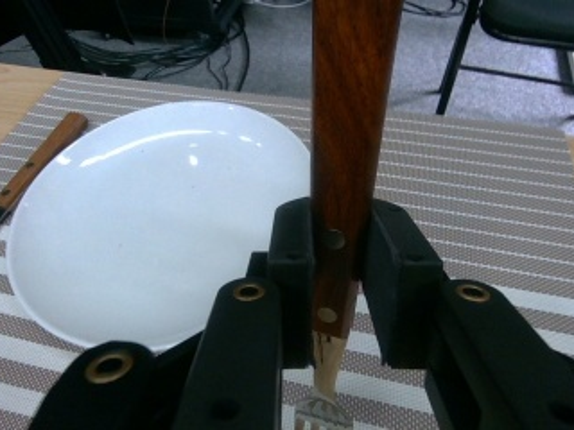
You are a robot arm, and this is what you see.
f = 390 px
<question>How far from the camera would you say the grey-and-white striped place mat at (495, 180) is? Roughly is fine.</question>
<answer>roughly 278 mm</answer>
<question>Please tell me the depth of the reddish-brown wooden handle at (347, 126) as seen from the camera. Roughly is fine.</question>
<answer>roughly 78 mm</answer>
<question>The point at (467, 235) vs the point at (131, 163): is the first one nearer the camera? True or false?</question>
<answer>true</answer>
